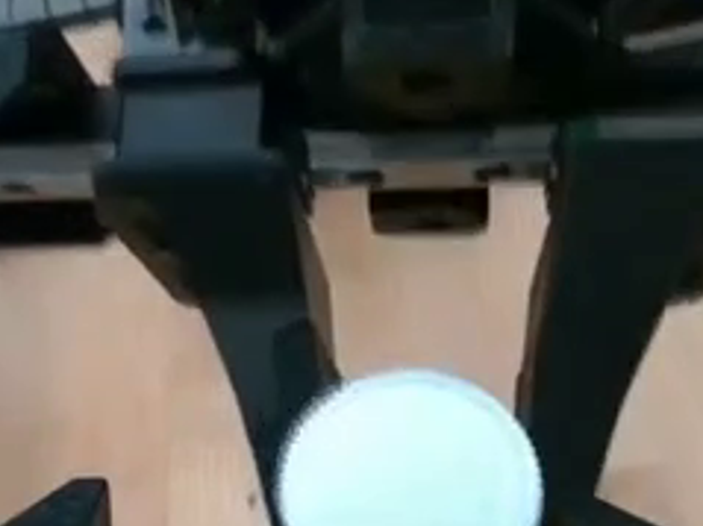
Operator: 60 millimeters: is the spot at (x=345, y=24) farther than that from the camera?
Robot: yes
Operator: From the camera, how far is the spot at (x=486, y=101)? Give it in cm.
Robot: 14.6 centimeters
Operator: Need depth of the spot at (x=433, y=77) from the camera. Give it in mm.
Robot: 138 millimeters
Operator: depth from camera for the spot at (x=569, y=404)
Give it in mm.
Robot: 129 millimeters
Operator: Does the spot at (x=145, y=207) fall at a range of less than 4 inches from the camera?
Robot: no
